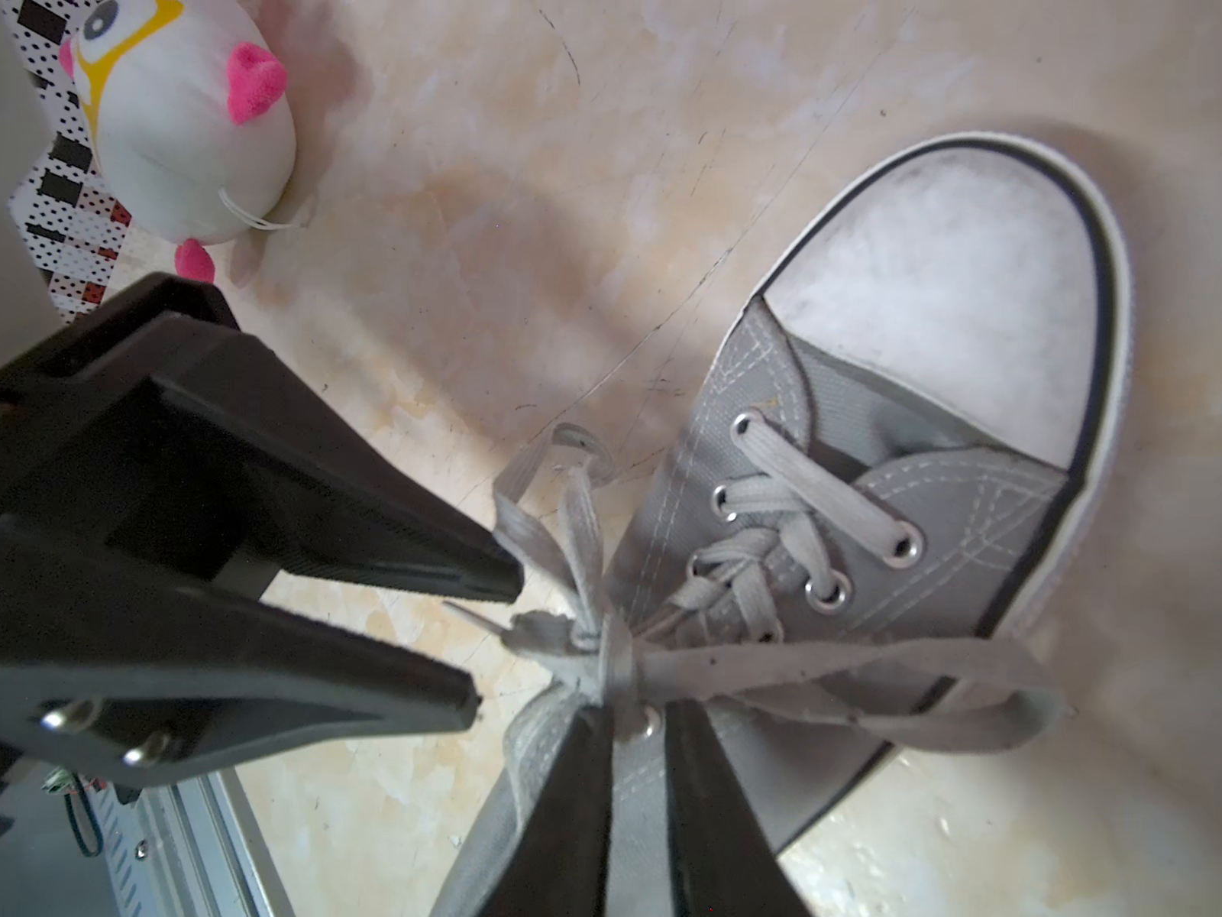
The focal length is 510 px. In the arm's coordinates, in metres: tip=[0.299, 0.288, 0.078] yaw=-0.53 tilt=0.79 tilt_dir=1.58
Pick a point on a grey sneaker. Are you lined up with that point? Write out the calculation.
Grey sneaker: pixel (858, 523)
Going straight down, the gripper lands at: (636, 741)
Error right in the image ~ 0.039 m
Error up in the image ~ 0.038 m
Image right, in the arm's axes = (cos(yaw), sin(yaw)) = (cos(-0.53), sin(-0.53)) = (0.863, -0.506)
Image up, in the arm's axes = (-sin(yaw), cos(yaw)) = (0.506, 0.863)
Move = error right * image right + error up * image up = 0.039 * (0.863, -0.506) + 0.038 * (0.506, 0.863) = (0.053, 0.013) m
Goal = tip + move = (0.299, 0.288) + (0.053, 0.013) = (0.352, 0.301) m
Distance to move = sqrt(0.053**2 + 0.013**2) = 0.055 m
Lined up (within 0.02 m)? 0.055 >= 0.02, so no
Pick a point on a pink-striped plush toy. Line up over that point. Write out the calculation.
Pink-striped plush toy: pixel (176, 71)
Going straight down, the gripper lands at: (636, 741)
Error right in the image ~ -0.247 m
Error up in the image ~ 0.246 m
Image right, in the arm's axes = (cos(yaw), sin(yaw)) = (cos(-0.53), sin(-0.53)) = (0.863, -0.506)
Image up, in the arm's axes = (-sin(yaw), cos(yaw)) = (0.506, 0.863)
Move = error right * image right + error up * image up = -0.247 * (0.863, -0.506) + 0.246 * (0.506, 0.863) = (-0.089, 0.337) m
Goal = tip + move = (0.299, 0.288) + (-0.089, 0.337) = (0.210, 0.625) m
Distance to move = sqrt((-0.089)**2 + 0.337**2) = 0.349 m
Lined up already (within 0.02 m)? 0.349 >= 0.02, so no
